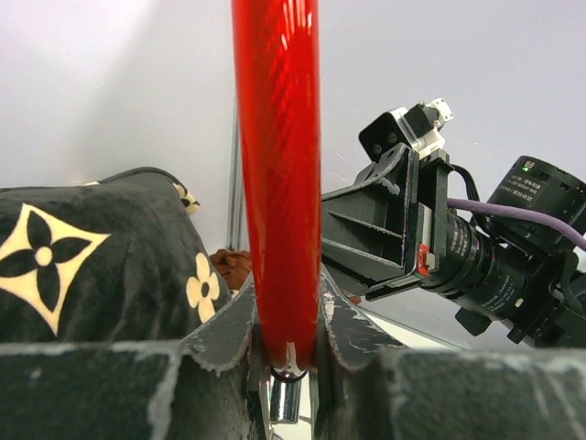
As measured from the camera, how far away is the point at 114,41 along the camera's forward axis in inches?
26.05

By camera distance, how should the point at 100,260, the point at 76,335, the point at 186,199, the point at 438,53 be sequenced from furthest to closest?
the point at 186,199
the point at 438,53
the point at 100,260
the point at 76,335

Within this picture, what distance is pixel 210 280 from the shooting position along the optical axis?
0.660 metres

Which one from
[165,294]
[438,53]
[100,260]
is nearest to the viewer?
[100,260]

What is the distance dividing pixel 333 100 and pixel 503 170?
35.8 cm

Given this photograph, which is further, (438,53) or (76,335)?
(438,53)

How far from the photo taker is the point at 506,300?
11.41 inches

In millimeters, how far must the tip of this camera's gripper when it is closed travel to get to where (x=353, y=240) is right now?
95

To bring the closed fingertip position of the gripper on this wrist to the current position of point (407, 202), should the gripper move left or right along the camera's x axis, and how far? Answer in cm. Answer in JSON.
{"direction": "right", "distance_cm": 7.4}

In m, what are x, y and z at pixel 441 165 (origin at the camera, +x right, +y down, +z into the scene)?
(0.101, -0.037, 0.266)

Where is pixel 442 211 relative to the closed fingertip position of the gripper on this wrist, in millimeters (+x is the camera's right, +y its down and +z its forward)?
(97, -25, 104)

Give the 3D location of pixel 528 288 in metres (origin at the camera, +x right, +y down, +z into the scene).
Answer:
(0.178, 0.052, 0.295)

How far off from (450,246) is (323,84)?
65.0 centimetres

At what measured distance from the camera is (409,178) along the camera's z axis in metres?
0.266

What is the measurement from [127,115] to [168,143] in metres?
0.107

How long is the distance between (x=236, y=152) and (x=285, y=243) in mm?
953

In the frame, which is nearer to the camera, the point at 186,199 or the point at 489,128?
the point at 489,128

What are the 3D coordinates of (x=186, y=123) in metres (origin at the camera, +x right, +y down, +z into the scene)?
(-0.224, -0.203, 0.834)

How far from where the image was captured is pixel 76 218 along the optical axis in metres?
0.512

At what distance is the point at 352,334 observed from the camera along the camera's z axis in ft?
0.273

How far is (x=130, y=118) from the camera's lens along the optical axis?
723 mm

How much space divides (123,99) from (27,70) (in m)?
0.157

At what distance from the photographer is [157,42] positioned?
73.0cm

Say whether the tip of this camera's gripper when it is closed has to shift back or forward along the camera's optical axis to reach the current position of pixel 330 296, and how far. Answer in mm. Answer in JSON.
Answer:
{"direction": "back", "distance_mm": 42}

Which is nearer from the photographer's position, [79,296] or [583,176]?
[79,296]

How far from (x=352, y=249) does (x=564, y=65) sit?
62.6 cm

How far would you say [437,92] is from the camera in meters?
0.727
